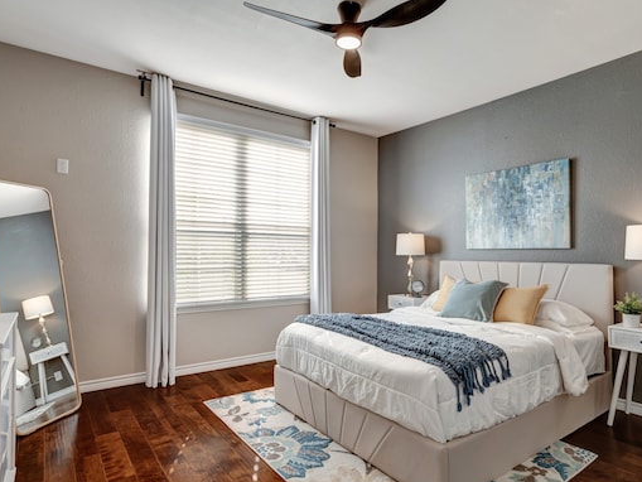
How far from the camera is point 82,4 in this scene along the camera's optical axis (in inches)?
105

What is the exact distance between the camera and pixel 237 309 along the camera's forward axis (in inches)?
173

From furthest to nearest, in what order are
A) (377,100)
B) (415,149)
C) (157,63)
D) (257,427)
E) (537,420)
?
(415,149), (377,100), (157,63), (257,427), (537,420)

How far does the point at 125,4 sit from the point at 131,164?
1481mm

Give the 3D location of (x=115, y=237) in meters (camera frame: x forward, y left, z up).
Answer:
(3.68, 1.83, 0.03)

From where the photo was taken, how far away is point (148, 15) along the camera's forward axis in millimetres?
2764

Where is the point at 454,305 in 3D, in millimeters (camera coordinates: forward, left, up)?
(3456, -1148, -555)

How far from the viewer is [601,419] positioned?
2.99 metres

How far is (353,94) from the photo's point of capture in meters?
4.08

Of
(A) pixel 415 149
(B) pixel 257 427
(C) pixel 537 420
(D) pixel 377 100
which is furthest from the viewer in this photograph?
(A) pixel 415 149

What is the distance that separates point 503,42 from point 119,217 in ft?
11.5

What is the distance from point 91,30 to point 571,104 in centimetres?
393

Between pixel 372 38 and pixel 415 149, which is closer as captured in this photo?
pixel 372 38

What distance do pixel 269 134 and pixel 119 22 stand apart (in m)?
1.94

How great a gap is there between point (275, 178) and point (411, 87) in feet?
5.86

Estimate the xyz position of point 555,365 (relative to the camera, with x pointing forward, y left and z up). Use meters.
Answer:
(2.58, -1.51, -0.80)

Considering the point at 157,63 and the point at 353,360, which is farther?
the point at 157,63

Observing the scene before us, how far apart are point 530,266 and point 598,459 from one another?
1.70 m

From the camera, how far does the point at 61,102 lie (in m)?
3.45

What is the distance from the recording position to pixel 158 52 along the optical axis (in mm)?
3286

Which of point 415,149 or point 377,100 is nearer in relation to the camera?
point 377,100

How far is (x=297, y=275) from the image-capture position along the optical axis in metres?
4.90

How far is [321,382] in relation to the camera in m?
2.74
